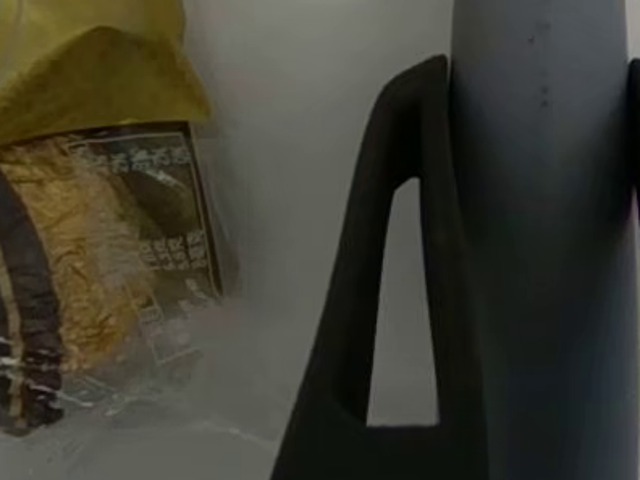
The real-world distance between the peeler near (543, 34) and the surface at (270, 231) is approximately 5.4 centimeters.
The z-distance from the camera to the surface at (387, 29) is 14.4 centimeters.
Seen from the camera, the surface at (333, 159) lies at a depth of 14.7 centimeters.
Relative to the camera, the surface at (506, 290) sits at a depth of 11.5 centimeters.
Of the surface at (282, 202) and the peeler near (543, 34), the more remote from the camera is the surface at (282, 202).
